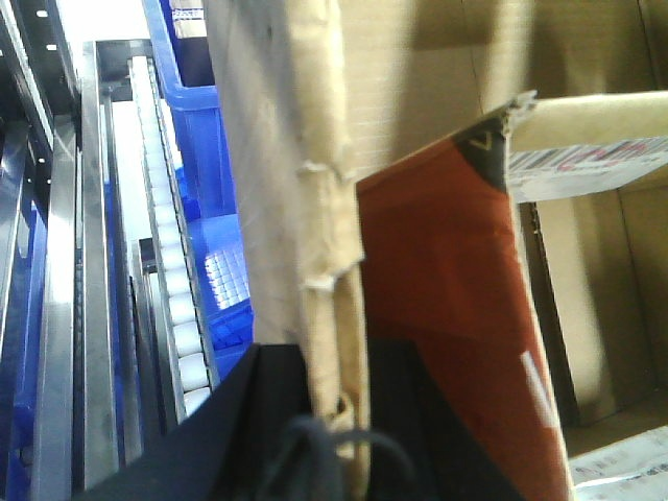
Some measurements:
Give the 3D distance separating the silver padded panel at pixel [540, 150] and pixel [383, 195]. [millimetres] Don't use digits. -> Not in the image.
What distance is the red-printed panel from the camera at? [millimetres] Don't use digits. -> One hundred forty-seven millimetres.
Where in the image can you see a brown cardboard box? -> [283, 137]
